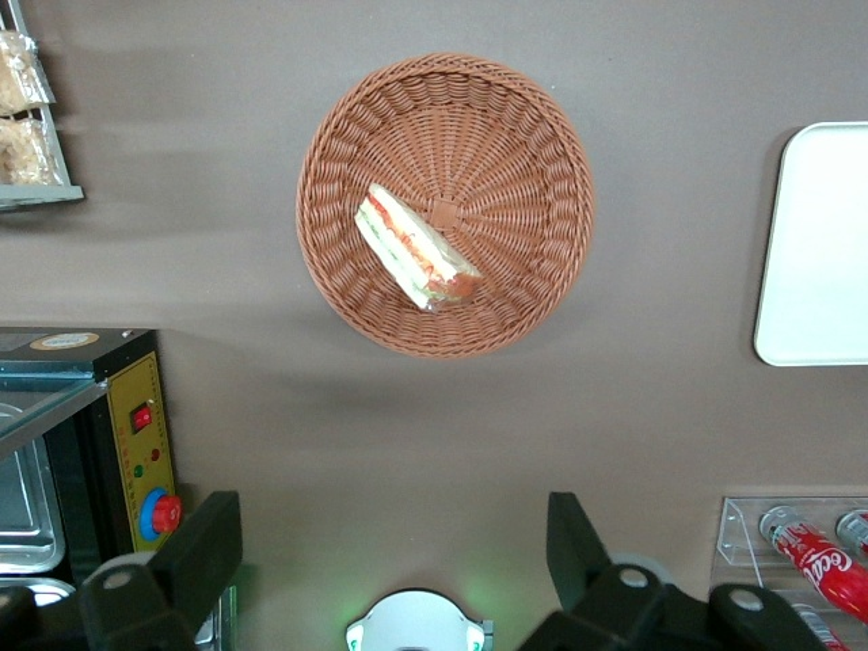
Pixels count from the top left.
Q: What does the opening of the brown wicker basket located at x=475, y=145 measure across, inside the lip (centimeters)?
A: 28
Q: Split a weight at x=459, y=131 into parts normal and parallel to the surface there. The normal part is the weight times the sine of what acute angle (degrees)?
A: 87
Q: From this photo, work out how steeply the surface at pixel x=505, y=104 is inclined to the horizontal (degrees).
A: 61
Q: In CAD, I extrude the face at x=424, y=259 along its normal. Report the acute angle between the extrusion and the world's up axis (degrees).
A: 43
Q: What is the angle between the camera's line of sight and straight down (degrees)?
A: 15
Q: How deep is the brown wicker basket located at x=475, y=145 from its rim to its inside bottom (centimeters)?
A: 4
